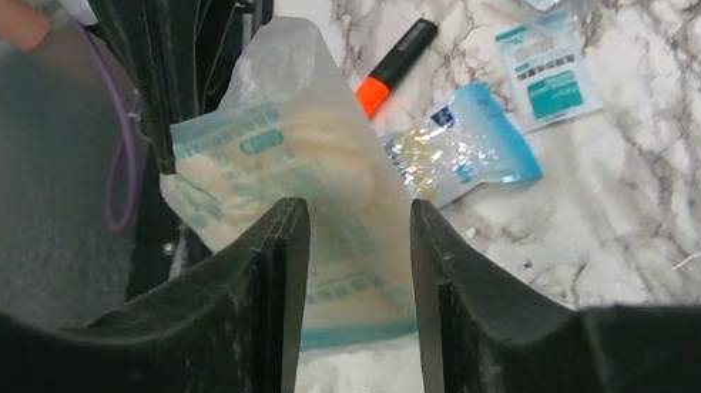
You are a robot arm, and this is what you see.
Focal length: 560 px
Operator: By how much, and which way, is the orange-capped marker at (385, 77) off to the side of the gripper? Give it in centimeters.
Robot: right by 1.3 cm
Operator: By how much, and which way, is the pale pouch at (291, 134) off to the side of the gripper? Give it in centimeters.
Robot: left by 1.6 cm
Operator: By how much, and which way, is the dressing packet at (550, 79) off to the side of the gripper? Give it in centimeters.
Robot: right by 13.6 cm
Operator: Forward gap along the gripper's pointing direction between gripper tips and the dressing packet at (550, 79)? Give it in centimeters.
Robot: 22.4 cm
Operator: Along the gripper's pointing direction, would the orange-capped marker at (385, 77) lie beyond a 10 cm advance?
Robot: yes
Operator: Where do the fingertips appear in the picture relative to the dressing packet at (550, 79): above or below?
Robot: below
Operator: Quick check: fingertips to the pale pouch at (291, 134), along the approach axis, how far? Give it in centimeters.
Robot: 0.9 cm
